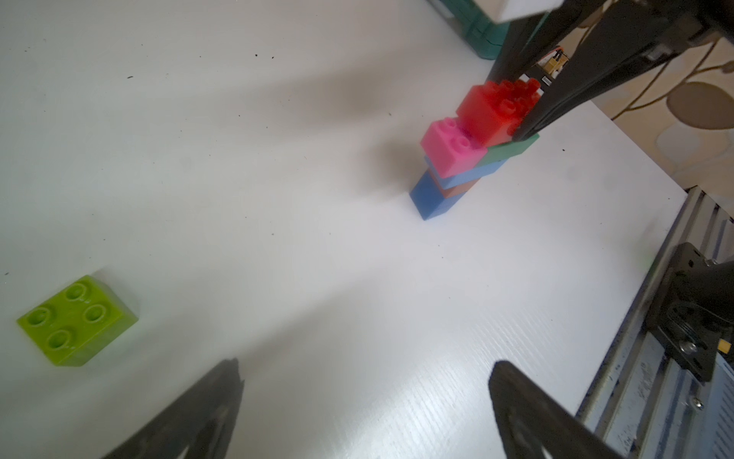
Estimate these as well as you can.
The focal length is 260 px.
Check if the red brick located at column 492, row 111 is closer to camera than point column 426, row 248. Yes
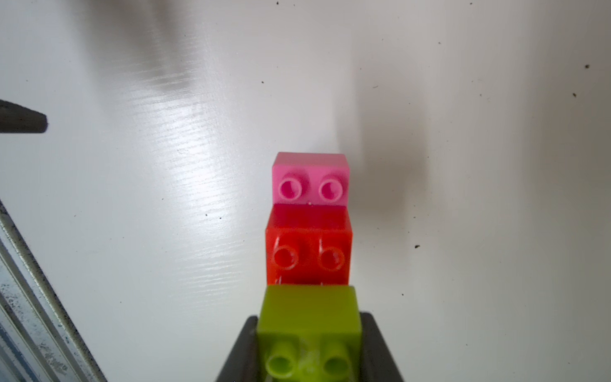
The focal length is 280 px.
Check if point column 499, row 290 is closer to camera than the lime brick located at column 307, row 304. No
